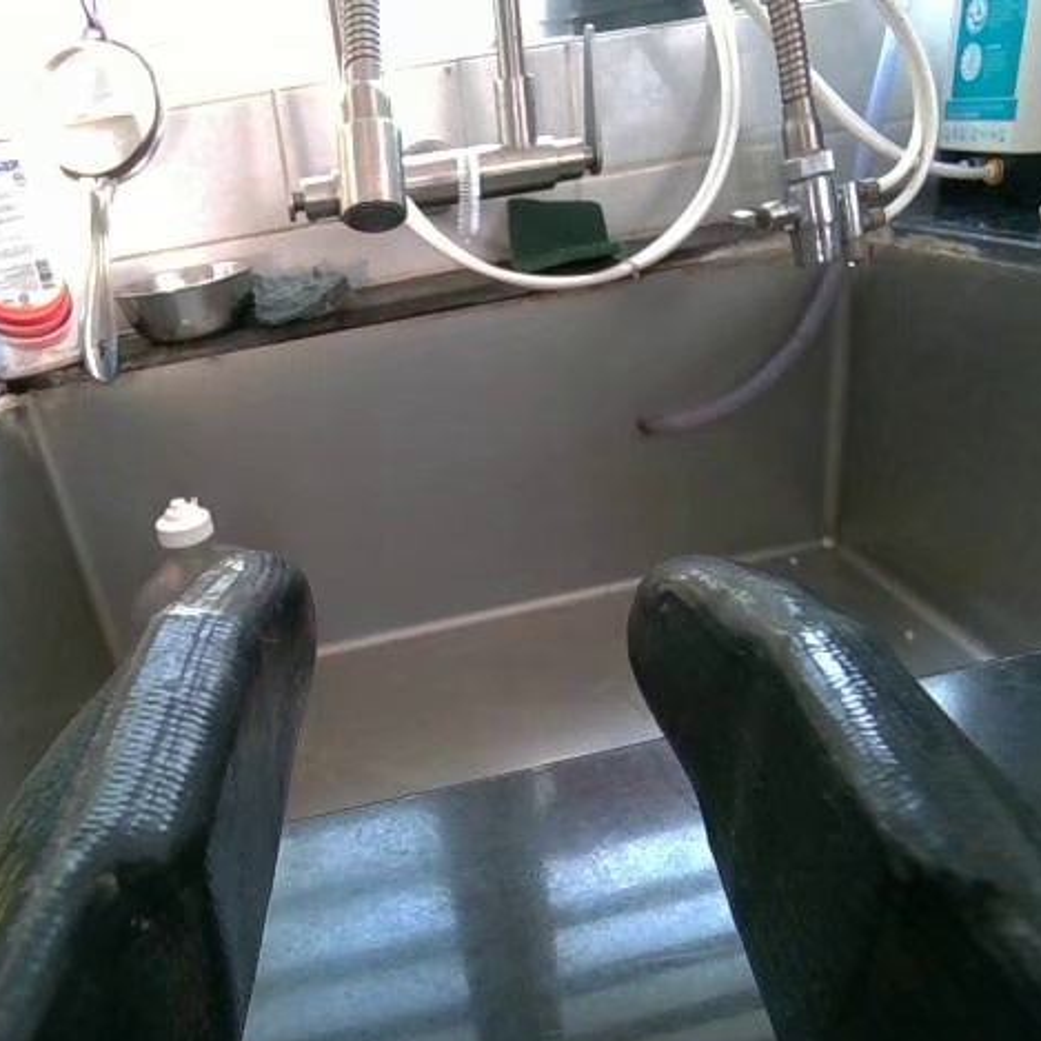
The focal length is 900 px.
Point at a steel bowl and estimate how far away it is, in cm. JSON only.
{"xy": [189, 300], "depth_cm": 50.9}
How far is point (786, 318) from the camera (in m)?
0.563
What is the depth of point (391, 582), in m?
0.597
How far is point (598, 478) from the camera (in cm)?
58.9
